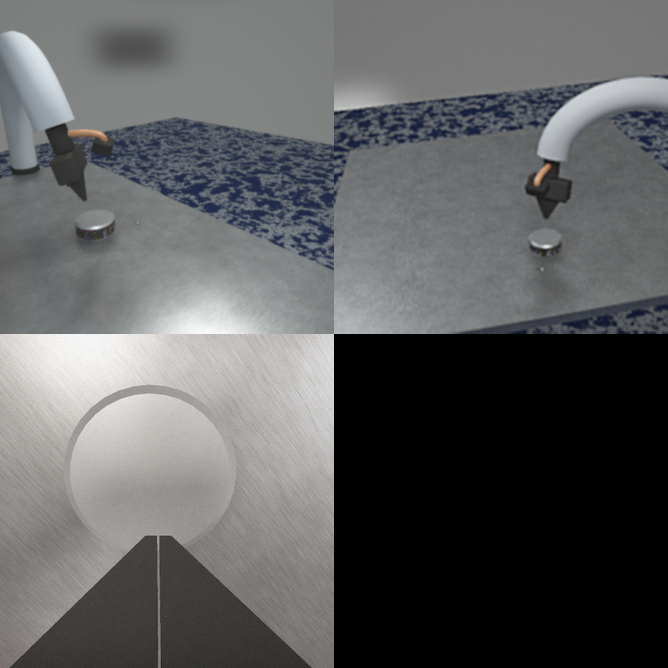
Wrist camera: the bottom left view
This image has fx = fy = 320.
Looking through the camera, the can seen at (149, 467) is about 151 millimetres away.
The distance of the spot at pixel (158, 618) from the spot at pixel (293, 584) is about 91 millimetres.
The spot at pixel (219, 570) has a depth from the camera of 206 millimetres.
Looking through the camera, the spot at pixel (255, 365) is about 174 millimetres away.
Between the spot at pixel (113, 405) and the spot at pixel (293, 584), the object deeper in the scene is the spot at pixel (293, 584).
